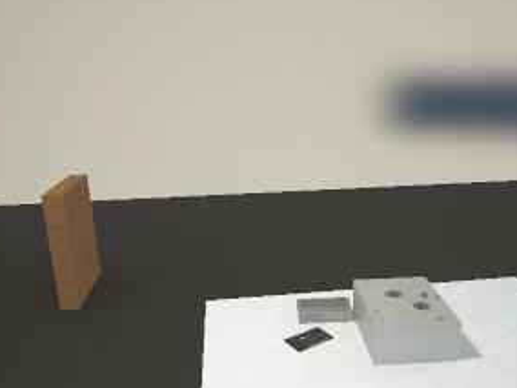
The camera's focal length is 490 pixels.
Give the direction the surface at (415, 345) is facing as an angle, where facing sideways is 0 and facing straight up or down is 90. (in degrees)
0 degrees

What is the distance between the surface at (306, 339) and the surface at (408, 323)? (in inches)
8 in

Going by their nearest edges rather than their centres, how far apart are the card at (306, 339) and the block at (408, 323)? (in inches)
2 in

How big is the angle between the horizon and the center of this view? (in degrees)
14 degrees

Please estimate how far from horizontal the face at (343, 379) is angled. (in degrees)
0 degrees

